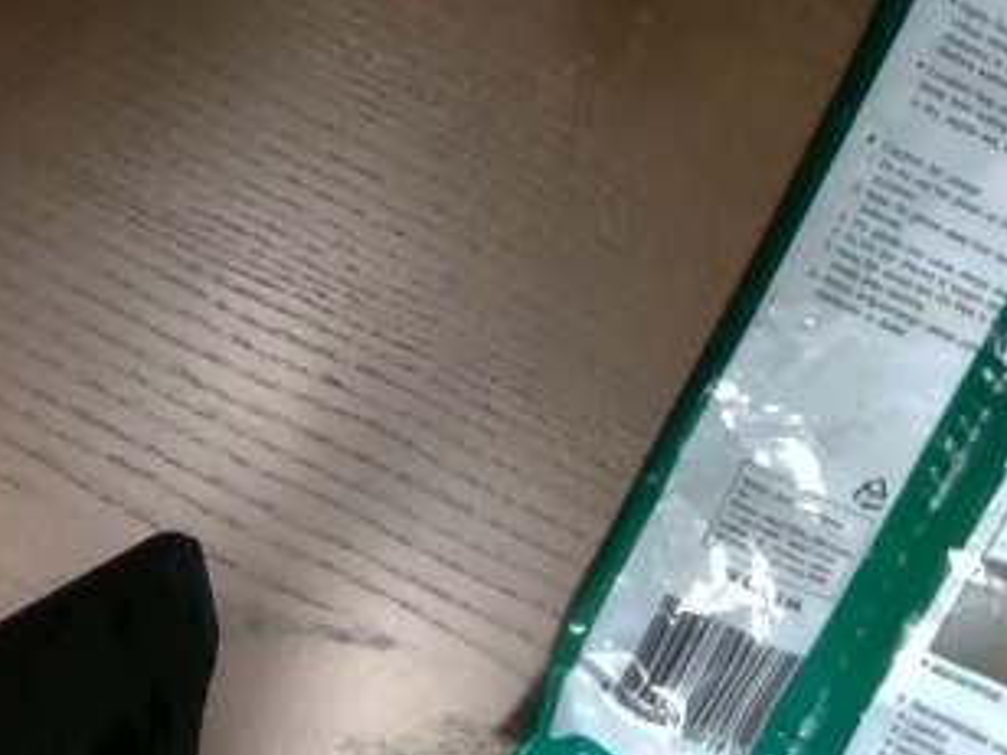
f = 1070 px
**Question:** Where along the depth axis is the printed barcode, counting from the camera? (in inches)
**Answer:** Maybe 9.9 in.

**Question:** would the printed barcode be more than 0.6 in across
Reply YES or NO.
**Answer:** YES.

